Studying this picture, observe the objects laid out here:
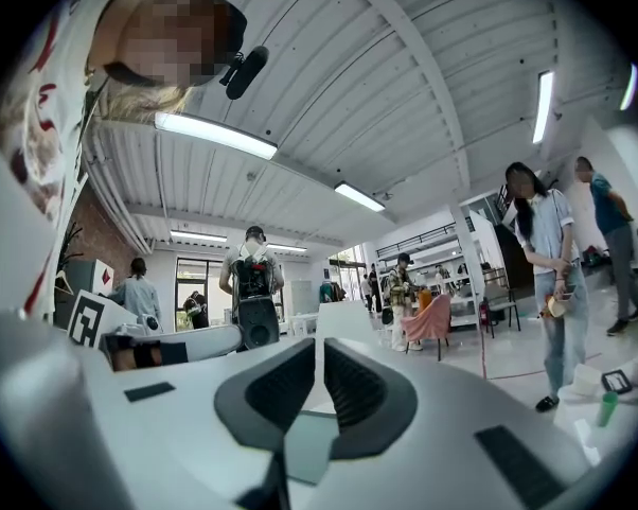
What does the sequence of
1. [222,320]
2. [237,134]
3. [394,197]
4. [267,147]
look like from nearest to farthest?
[237,134]
[267,147]
[394,197]
[222,320]

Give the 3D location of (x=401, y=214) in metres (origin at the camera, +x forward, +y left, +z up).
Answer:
(3.905, -2.170, 1.074)

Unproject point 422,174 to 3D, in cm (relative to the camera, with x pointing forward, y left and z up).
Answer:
(247.1, -189.5, 149.0)

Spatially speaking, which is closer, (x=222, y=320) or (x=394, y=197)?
(x=394, y=197)

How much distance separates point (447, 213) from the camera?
20.906ft

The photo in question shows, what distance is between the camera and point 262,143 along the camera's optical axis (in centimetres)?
135.5

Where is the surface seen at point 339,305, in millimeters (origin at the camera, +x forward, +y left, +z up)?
(458, -62, -151)

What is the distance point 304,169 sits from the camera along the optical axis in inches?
84.24

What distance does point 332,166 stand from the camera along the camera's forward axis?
227.4cm

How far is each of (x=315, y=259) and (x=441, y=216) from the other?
6.56 metres

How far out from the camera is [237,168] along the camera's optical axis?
202.3 cm

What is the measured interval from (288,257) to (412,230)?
21.831 ft

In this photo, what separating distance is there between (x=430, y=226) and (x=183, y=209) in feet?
31.45

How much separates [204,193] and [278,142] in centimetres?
162.7

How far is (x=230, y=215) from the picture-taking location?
3.13 m

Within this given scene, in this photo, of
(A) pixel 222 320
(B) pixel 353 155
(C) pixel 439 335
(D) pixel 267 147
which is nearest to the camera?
(D) pixel 267 147

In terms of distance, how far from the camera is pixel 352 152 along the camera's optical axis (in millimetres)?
2024

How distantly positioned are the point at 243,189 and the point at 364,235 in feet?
12.57

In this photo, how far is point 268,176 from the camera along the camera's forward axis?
90.27 inches

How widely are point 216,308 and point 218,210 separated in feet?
10.35

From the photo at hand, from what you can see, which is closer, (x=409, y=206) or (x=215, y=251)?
(x=409, y=206)

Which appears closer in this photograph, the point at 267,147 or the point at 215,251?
the point at 267,147

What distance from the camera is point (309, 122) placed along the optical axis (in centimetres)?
154.9
